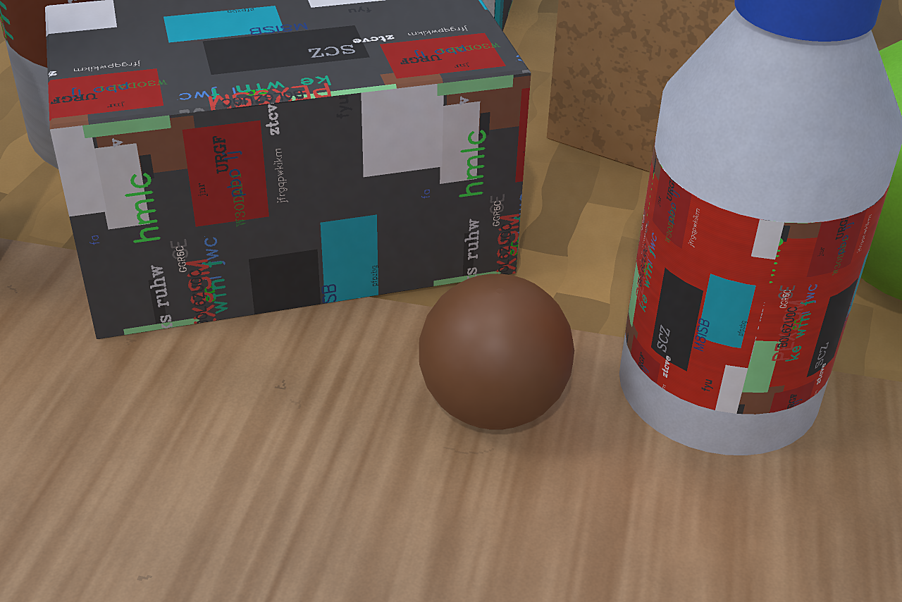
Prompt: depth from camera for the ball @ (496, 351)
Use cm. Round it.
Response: around 28 cm

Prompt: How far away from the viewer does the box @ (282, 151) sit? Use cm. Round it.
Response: around 31 cm

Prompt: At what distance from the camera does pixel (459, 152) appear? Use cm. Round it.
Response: around 33 cm

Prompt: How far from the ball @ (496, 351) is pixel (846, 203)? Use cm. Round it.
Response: around 9 cm

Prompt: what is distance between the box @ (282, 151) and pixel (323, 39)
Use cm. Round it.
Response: around 4 cm

